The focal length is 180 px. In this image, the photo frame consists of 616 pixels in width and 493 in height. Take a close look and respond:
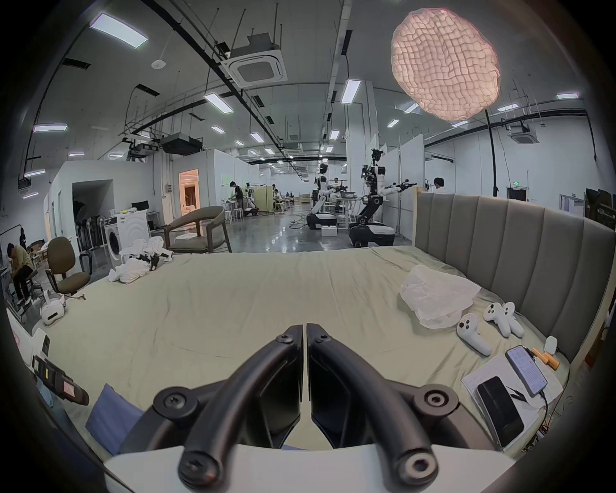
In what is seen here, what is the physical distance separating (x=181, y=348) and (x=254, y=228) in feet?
16.03

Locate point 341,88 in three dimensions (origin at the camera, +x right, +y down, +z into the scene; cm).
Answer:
(116.3, -552.6, 471.4)

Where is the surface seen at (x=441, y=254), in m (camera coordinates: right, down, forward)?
(0.690, 0.038, 0.784)

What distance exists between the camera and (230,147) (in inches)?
265.42

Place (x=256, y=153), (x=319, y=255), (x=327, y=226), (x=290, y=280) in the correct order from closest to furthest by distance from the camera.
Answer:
(x=290, y=280) → (x=319, y=255) → (x=327, y=226) → (x=256, y=153)

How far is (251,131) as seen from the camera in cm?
635.2

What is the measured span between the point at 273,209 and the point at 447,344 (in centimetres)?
732.9

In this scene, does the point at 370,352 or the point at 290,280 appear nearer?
the point at 370,352

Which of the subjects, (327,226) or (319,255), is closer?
(319,255)

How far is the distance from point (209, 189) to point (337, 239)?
18.785 feet

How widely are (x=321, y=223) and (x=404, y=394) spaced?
4080mm

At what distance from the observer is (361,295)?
1.891ft

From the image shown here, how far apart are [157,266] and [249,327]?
2.921 feet

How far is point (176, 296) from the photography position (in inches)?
22.10

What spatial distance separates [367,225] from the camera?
2716 mm

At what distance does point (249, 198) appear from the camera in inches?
272.15

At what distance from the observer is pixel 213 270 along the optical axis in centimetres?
82.3

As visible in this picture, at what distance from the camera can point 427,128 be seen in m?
5.83

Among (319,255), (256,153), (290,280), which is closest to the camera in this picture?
(290,280)

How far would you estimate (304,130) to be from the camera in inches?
275.72

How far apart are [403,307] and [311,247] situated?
2.46 meters

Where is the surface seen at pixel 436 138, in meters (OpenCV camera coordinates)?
(5.724, -4.862, 5.871)

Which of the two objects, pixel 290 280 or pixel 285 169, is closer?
pixel 290 280
